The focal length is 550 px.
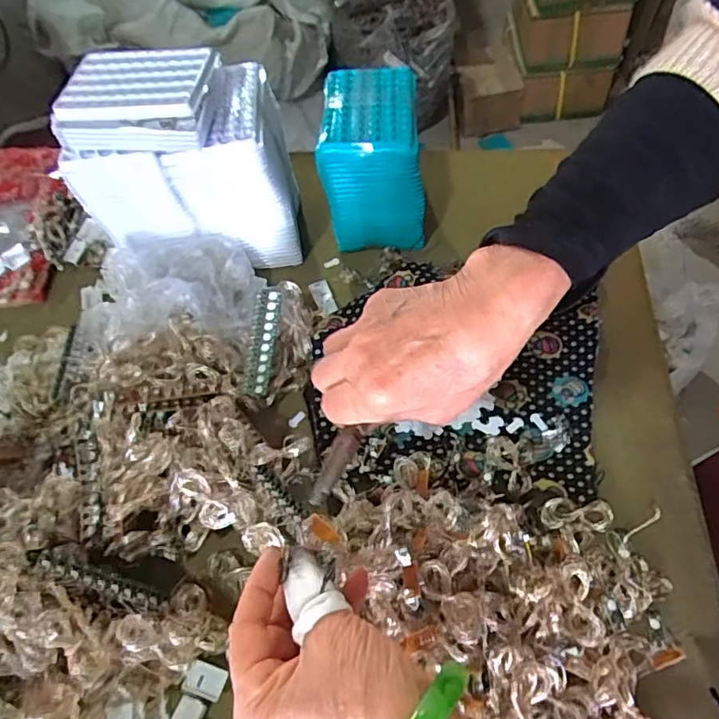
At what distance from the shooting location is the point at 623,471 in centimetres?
45.2

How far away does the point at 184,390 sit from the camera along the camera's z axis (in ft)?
1.634

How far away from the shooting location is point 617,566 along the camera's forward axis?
1.324 ft

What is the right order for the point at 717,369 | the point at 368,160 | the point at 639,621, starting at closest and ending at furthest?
1. the point at 639,621
2. the point at 368,160
3. the point at 717,369

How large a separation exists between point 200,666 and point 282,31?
1.608 m

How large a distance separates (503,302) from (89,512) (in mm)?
354

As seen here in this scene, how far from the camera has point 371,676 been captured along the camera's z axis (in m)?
0.225

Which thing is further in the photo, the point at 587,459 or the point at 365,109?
the point at 365,109

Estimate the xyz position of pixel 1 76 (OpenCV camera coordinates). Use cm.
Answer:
(-88.2, -69.8, 138.8)

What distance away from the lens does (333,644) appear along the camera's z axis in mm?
238

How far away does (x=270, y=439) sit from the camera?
0.503 metres

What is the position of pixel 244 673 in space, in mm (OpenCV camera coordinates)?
(-51, 138, 243)

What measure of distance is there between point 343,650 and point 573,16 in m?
1.924

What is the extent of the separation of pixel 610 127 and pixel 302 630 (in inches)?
11.58

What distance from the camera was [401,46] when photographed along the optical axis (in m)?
1.508

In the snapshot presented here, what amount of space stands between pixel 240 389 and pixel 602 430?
0.322 m

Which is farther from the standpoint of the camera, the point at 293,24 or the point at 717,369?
the point at 293,24

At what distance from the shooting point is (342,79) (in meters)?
0.566

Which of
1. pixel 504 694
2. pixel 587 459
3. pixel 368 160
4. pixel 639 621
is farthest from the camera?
pixel 368 160

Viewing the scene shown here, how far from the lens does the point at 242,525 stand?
40.0cm

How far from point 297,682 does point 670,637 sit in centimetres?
29.4

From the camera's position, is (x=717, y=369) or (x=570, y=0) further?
(x=570, y=0)

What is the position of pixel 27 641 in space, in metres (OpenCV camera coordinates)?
(-0.200, 0.170, 0.339)
